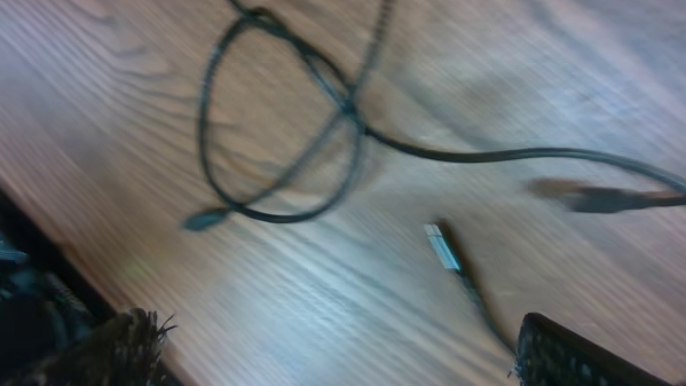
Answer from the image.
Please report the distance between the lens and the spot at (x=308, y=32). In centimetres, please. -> It's 22.4 centimetres away.
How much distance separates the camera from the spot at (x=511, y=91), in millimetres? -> It's about 193 millimetres away.
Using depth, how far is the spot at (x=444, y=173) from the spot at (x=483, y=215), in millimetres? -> Estimated: 32 millimetres.
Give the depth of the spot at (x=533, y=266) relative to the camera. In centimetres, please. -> It's about 20.2 centimetres away.
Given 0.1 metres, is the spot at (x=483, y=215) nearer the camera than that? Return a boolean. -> false
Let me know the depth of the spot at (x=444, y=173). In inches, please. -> Close to 8.3 inches.
